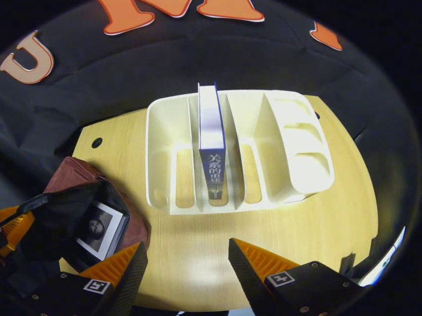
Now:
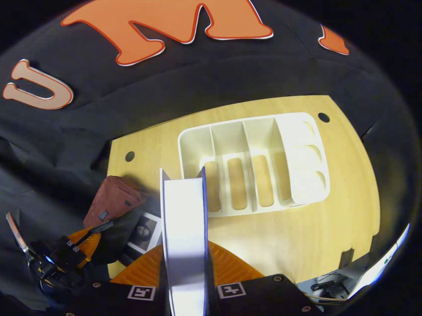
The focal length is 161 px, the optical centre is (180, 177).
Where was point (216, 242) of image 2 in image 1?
[186, 246]
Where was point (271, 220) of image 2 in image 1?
[259, 220]
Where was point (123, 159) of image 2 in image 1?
[89, 146]
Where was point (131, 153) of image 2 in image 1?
[99, 139]
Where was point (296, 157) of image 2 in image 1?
[292, 135]
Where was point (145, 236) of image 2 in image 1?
[98, 233]
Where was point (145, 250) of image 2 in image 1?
[97, 250]
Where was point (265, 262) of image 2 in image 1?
hidden
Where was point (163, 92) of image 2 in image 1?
[142, 69]
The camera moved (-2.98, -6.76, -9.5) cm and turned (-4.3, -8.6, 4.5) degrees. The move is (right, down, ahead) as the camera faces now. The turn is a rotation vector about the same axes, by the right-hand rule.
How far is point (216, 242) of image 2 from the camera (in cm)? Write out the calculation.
Same point in image 1: (186, 246)
Lens distortion: too large to triangulate
Depth ~ 43.8 cm
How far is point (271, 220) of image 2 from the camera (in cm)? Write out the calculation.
Same point in image 1: (259, 220)
Lens distortion: too large to triangulate
Depth ~ 39.6 cm
